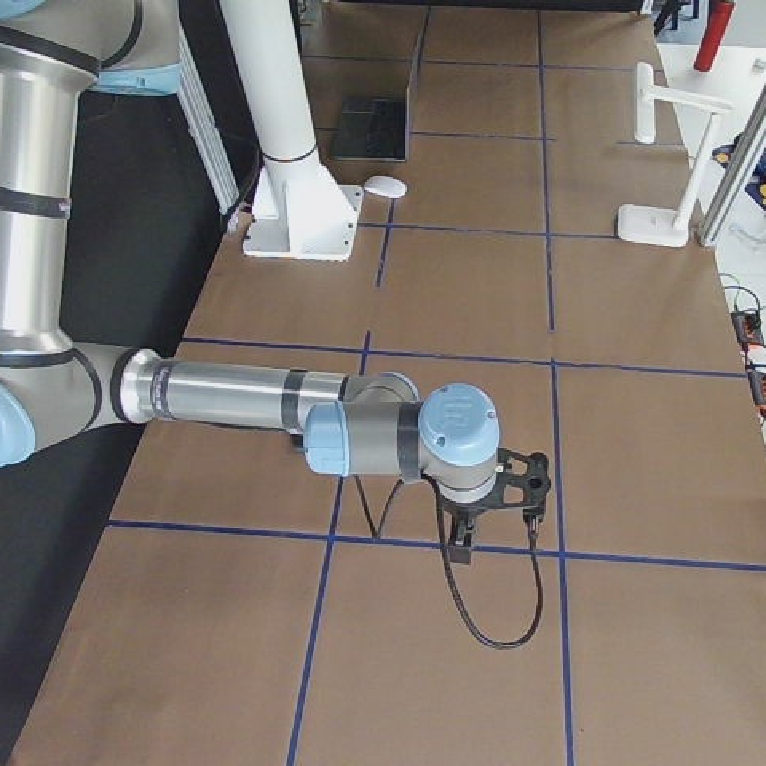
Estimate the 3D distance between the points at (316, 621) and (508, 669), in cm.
31.1
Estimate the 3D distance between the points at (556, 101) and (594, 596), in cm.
147.1
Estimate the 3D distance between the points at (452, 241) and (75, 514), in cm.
98.7
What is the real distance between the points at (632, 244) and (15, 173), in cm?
125.3
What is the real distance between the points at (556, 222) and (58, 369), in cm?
117.9
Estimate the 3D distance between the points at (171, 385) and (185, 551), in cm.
42.9
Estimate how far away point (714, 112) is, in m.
1.202
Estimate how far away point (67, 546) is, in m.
1.088
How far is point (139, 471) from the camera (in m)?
1.094
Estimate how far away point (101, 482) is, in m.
1.177
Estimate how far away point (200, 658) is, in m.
0.915
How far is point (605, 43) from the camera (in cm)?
203.8
